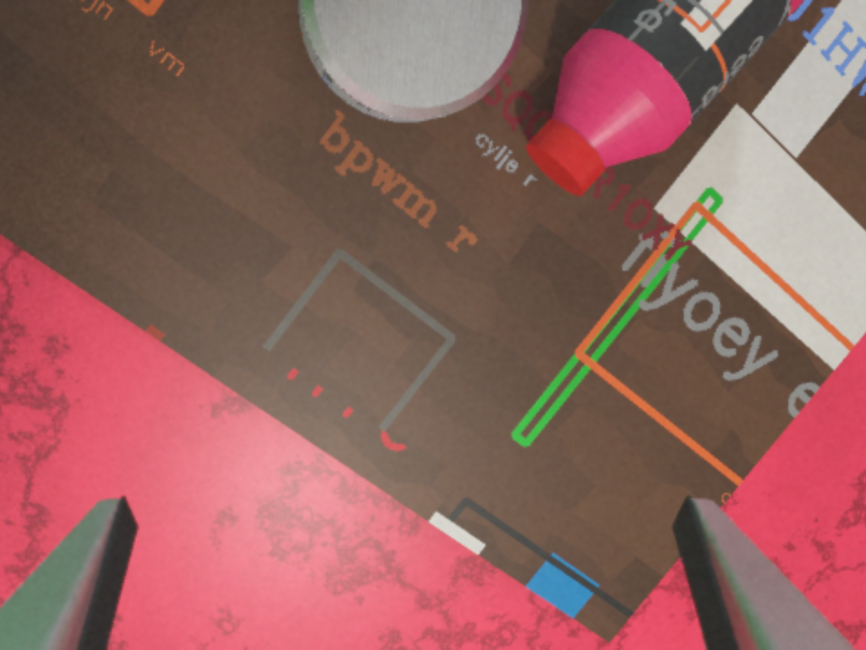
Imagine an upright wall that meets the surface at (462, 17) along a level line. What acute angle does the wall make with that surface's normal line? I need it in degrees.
0
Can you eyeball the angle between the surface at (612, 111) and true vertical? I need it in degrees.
56
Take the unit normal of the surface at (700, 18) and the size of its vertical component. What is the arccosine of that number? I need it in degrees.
11
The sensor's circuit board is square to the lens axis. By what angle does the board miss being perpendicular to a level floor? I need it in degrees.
73
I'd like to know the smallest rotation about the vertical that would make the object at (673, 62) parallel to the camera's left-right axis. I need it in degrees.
46
